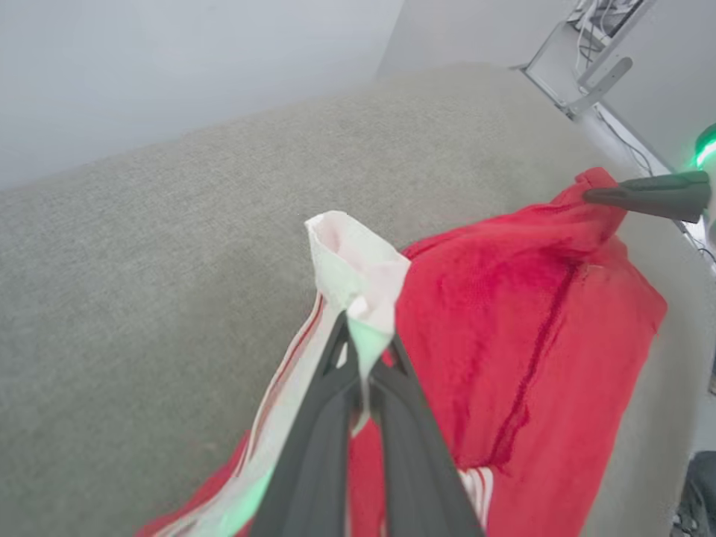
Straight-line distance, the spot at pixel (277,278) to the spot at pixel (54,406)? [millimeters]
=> 136 mm
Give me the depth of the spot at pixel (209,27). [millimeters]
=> 386 mm
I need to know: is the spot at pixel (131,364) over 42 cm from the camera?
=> Nope
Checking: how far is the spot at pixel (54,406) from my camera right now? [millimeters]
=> 172 mm
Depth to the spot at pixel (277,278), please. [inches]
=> 10.0 in
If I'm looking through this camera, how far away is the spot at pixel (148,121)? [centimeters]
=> 42.3 cm
